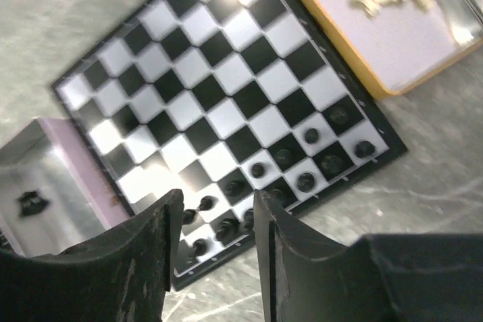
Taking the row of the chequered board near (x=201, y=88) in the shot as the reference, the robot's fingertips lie below it.
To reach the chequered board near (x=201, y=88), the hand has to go left.
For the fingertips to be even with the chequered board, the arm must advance 17 centimeters.
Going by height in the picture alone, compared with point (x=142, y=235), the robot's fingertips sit higher.
